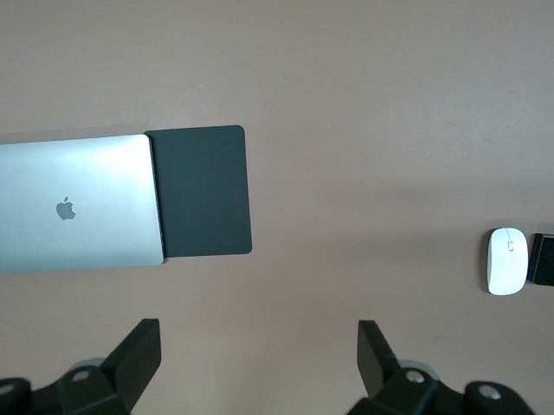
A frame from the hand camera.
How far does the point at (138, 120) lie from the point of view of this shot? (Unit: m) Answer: The point at (138, 120) sits about 0.527m away.
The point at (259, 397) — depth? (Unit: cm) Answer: Around 59.5cm.
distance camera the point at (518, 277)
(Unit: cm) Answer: I'd say 53.2cm.
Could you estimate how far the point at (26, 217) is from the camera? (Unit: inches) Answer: That's 21.3in.
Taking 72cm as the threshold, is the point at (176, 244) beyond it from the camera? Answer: No.
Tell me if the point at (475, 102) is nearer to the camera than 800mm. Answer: Yes.
